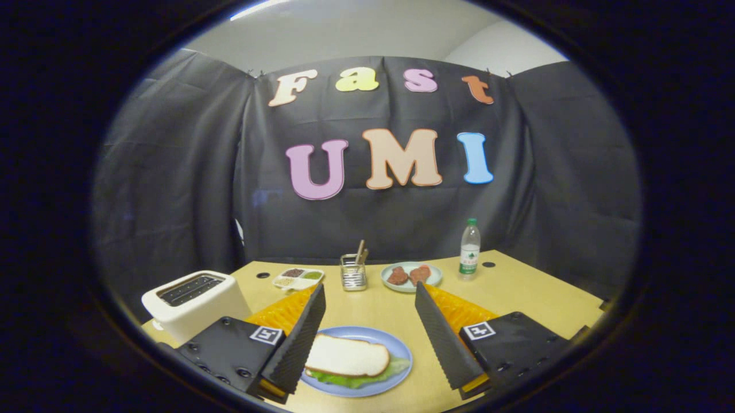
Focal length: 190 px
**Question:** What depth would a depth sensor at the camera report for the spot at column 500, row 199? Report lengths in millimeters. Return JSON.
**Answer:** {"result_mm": 879}

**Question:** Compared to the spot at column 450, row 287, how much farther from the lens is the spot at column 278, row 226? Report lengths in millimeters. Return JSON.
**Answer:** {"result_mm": 378}

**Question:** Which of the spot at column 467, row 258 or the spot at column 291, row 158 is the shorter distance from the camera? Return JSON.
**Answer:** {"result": "spot at column 467, row 258"}

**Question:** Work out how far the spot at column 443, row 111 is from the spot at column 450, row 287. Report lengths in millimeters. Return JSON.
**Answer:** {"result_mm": 1035}

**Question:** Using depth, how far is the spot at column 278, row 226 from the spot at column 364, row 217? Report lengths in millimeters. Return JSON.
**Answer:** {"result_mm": 459}

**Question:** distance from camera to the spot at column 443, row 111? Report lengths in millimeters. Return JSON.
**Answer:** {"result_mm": 890}

